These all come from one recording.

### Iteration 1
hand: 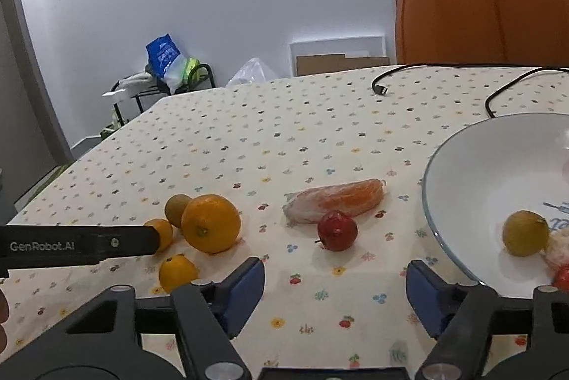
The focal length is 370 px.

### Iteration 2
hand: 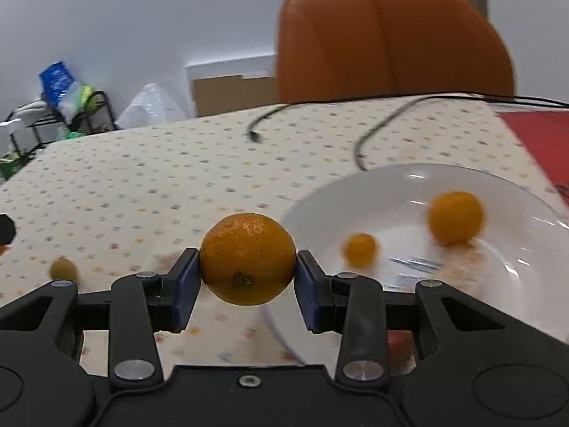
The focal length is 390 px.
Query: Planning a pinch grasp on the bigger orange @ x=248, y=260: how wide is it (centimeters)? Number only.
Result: 3
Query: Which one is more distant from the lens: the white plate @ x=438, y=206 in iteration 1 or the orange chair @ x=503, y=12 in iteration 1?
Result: orange chair
